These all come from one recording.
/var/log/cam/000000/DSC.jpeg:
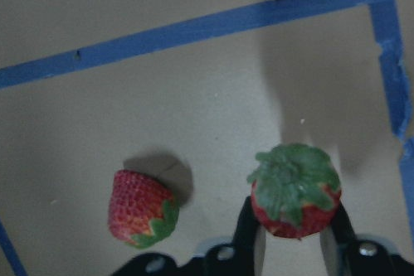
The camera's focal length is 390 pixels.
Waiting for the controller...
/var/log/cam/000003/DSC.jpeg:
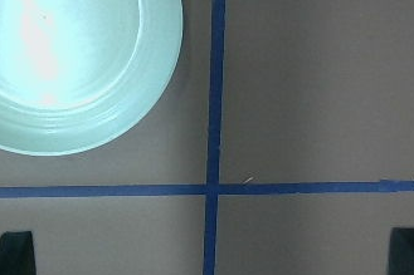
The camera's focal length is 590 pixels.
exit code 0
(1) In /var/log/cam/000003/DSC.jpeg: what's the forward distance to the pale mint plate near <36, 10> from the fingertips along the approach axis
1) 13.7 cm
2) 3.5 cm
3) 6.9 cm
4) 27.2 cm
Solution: 4) 27.2 cm
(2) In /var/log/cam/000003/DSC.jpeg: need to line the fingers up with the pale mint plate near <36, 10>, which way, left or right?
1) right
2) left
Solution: 2) left
